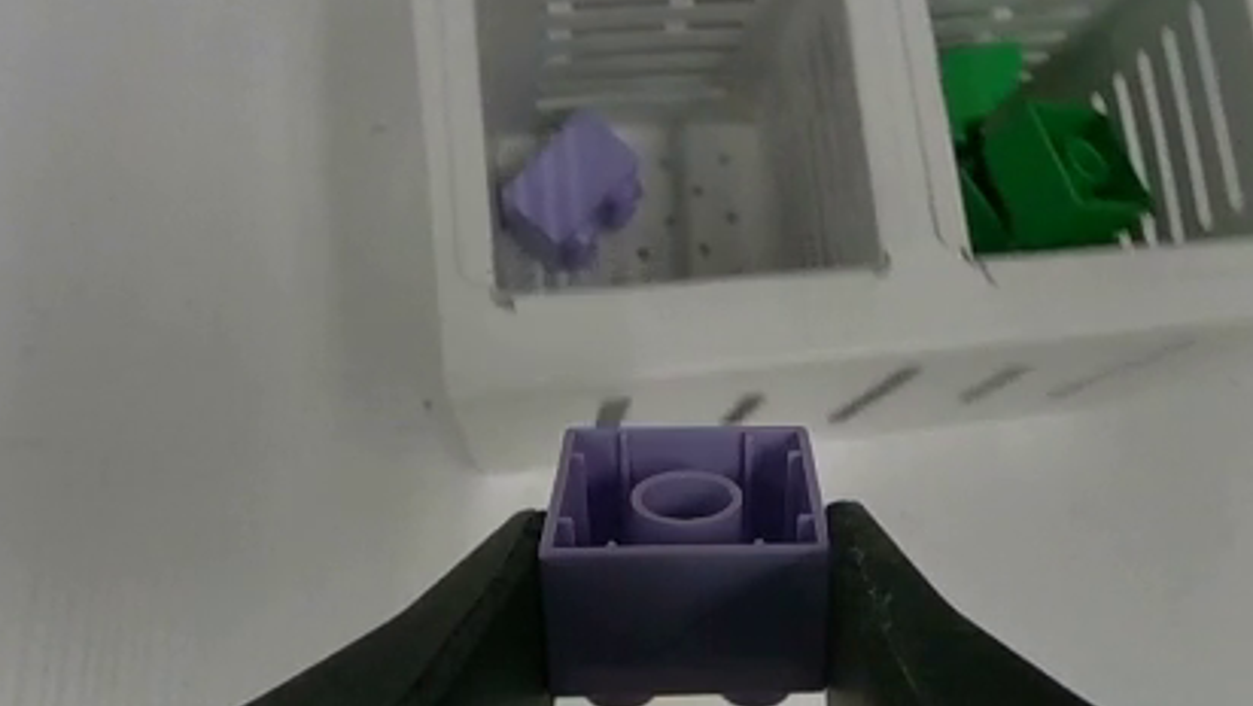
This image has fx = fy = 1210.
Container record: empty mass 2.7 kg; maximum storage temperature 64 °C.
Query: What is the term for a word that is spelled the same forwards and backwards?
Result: A palindrome
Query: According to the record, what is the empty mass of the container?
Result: 2.7 kg
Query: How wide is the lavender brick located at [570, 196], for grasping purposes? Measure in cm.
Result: About 4.0 cm, judging by the image.
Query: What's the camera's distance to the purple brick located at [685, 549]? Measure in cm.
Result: Roughly 13.2 cm.
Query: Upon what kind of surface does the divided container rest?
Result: A plain, pale, flat surface
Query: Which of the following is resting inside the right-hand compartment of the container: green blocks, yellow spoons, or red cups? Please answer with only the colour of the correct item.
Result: Green
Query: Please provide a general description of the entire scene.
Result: A dark gripper holds a purple toy brick with its hollow underside facing upward. Beyond it, a white container with slotted walls stands on a pale surface. One of its compartments holds a purple piece, while another holds several green pieces.
